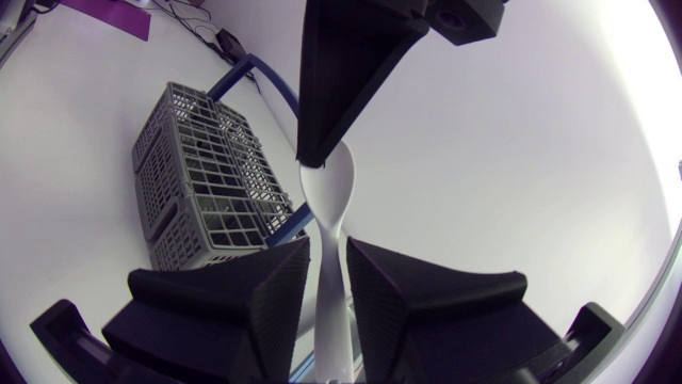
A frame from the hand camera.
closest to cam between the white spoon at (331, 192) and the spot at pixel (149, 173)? the white spoon at (331, 192)
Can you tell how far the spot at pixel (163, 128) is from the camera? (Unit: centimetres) 21.1cm
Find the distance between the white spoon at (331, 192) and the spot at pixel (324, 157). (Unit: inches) 0.8in
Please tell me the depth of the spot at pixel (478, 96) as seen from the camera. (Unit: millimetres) 610mm
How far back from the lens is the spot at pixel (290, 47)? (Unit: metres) 0.937m
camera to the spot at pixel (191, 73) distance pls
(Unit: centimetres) 54.3cm
